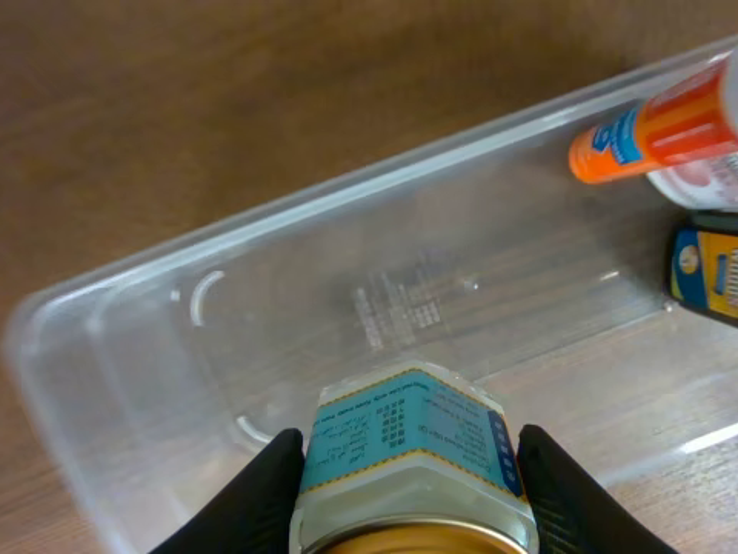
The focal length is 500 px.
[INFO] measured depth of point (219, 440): 11.2 in
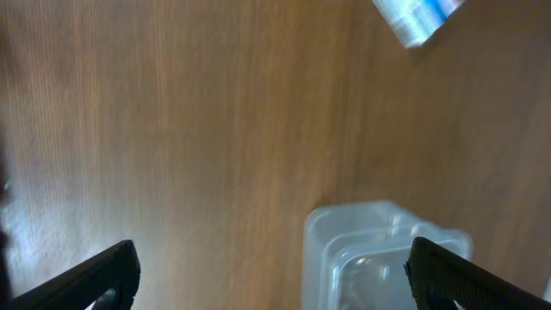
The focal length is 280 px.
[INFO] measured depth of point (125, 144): 10.1 in
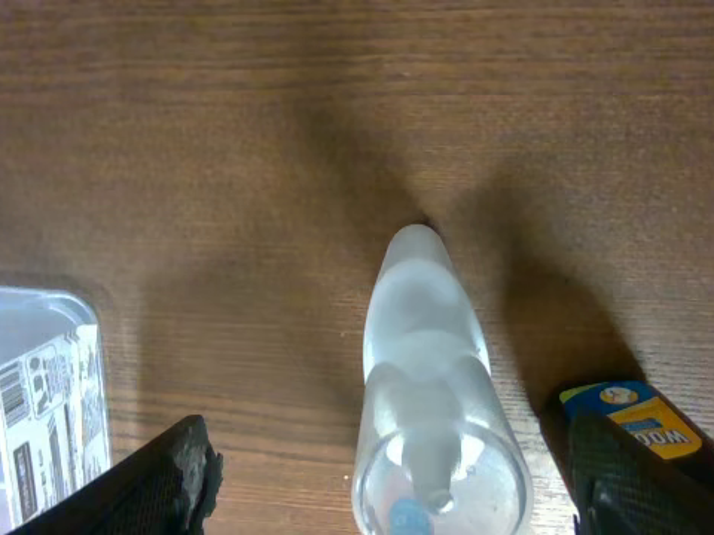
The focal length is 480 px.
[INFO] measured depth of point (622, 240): 7.8 in
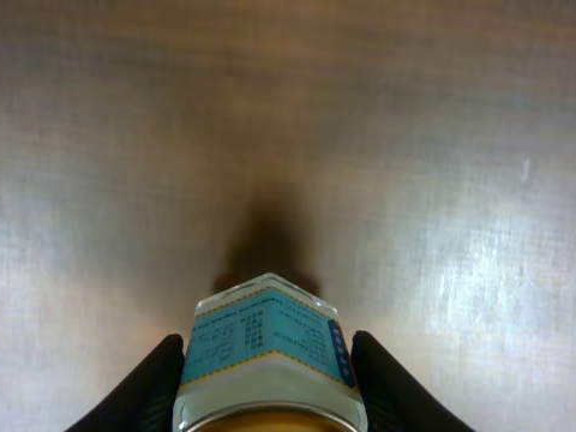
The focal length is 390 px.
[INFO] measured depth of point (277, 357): 2.9 in
